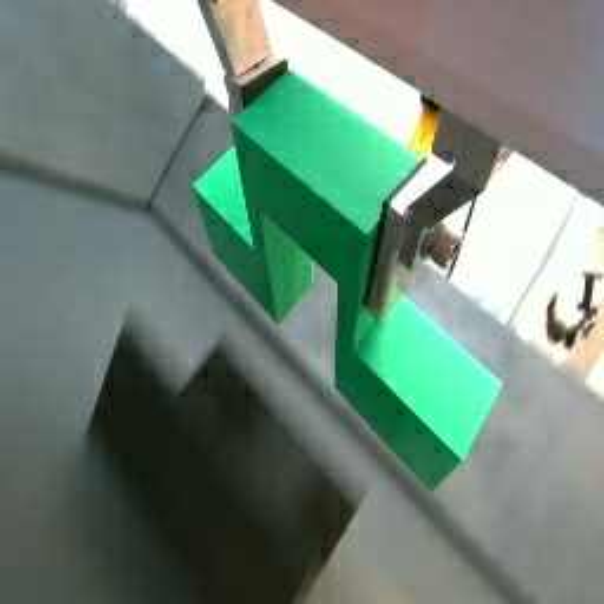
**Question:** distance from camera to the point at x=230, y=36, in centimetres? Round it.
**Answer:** Approximately 13cm.

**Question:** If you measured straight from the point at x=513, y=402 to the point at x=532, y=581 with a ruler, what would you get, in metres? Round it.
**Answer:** Approximately 0.12m.

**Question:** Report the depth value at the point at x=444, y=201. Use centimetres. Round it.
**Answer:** Approximately 10cm.

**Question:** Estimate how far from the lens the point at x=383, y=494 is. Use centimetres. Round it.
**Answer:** Approximately 31cm.

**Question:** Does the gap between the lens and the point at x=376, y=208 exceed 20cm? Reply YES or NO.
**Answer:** NO.

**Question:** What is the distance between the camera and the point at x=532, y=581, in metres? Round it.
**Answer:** Approximately 0.30m.

